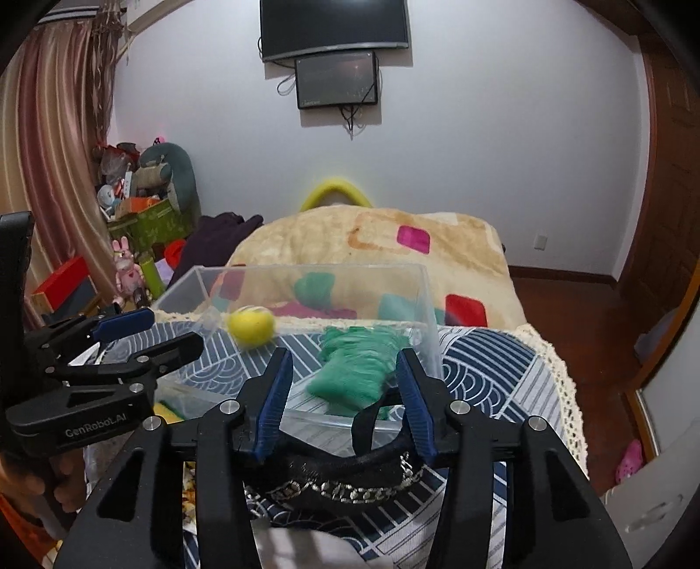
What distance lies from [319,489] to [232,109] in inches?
65.52

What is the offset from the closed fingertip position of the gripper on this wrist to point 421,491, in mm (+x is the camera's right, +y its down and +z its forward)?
(50, 92, 4)

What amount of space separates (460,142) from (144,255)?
1529 mm

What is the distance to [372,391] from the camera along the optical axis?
171 millimetres

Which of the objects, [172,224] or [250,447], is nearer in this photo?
[250,447]

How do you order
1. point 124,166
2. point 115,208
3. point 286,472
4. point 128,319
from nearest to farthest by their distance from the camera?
point 286,472
point 128,319
point 115,208
point 124,166

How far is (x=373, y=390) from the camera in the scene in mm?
172

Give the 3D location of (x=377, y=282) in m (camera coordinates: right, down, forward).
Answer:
(0.033, -0.007, 0.253)

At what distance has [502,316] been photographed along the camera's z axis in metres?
0.46

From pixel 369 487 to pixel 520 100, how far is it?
161.5 cm

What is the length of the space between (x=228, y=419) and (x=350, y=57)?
1408 millimetres

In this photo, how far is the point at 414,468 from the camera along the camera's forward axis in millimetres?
92

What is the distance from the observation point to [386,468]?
87mm

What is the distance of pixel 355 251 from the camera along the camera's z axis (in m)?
0.60

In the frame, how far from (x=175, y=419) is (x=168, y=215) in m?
1.59

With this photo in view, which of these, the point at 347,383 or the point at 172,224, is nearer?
the point at 347,383

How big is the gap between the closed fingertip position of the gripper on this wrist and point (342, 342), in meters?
0.10

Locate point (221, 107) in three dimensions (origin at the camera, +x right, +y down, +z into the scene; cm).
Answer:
(-69.0, -104.7, 117.3)

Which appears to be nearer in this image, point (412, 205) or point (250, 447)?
point (250, 447)

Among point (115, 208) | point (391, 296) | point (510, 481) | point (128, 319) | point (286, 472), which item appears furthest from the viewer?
point (115, 208)

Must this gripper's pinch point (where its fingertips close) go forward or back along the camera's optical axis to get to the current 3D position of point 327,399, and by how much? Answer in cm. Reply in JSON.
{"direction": "forward", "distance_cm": 5.2}

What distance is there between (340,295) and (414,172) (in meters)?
1.24

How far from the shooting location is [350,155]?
1281mm

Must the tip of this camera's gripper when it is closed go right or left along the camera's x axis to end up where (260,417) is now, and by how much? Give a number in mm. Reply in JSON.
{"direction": "left", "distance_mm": 26}

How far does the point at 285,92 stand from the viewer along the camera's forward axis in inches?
43.66

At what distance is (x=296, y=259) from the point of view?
62.1 centimetres

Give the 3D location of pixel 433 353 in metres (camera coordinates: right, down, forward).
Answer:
(0.054, 0.037, 0.151)
